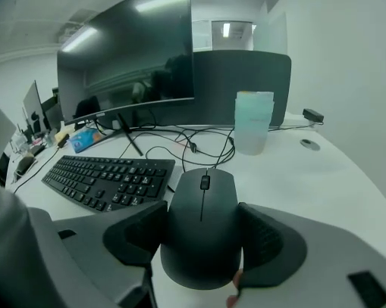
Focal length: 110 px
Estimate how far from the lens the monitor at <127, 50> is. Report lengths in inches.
8.7

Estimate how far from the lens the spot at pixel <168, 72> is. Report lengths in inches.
9.2

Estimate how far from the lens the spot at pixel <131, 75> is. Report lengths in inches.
10.3

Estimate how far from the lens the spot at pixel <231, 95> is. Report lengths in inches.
12.1

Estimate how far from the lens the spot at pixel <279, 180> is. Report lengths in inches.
7.4

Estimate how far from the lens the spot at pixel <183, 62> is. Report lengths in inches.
8.4

